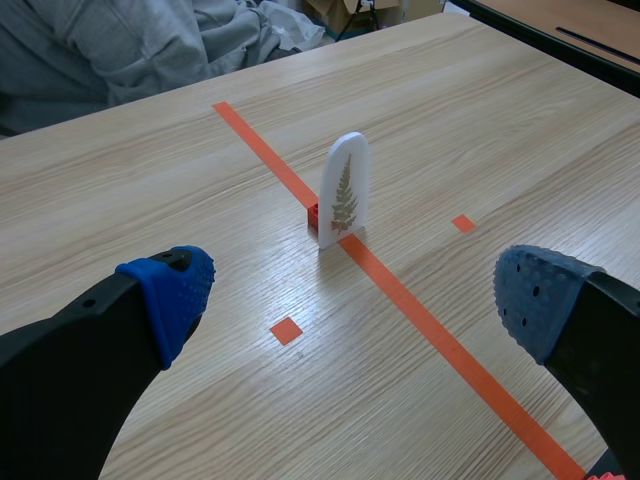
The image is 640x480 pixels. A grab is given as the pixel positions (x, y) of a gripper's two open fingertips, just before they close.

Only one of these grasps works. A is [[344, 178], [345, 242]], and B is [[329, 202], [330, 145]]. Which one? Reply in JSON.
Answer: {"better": "B", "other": "finger_hits_object"}

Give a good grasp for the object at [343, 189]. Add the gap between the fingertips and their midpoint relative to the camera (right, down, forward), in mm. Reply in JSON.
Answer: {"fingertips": [[296, 181], [385, 152]], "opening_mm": 83, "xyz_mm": [16, -66, 322]}

